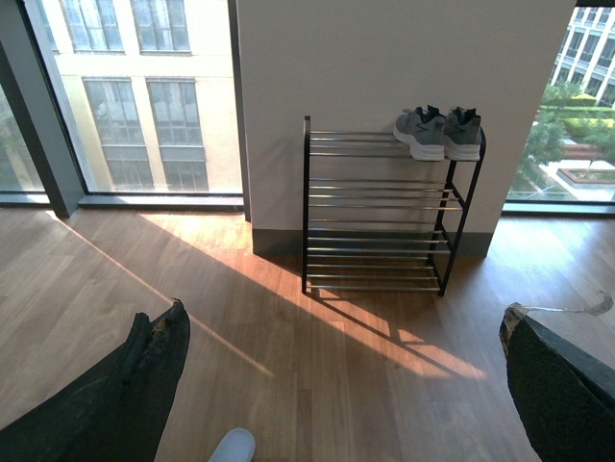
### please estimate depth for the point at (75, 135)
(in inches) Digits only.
64.0

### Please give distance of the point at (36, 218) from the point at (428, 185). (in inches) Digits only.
64.2

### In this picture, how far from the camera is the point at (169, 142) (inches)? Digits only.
64.4

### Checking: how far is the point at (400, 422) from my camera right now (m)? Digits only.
0.866

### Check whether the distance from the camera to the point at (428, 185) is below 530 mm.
Nope.

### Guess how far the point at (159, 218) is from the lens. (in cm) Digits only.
165.3

